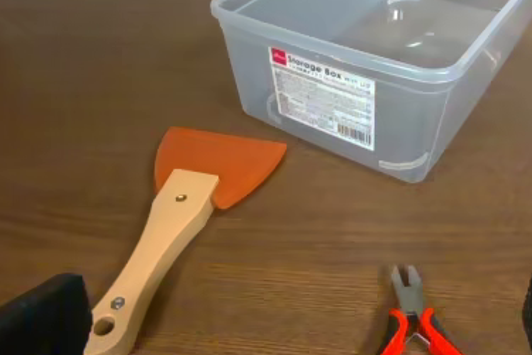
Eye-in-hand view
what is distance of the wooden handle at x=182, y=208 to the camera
approximately 29.3 centimeters
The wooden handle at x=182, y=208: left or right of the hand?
left
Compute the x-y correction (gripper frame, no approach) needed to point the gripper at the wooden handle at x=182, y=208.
8.1 centimeters to the left and 9.9 centimeters down
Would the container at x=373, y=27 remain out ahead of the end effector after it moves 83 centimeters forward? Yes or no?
no
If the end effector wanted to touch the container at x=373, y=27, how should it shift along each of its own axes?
6.8 centimeters to the right, 4.4 centimeters down and 42.4 centimeters forward
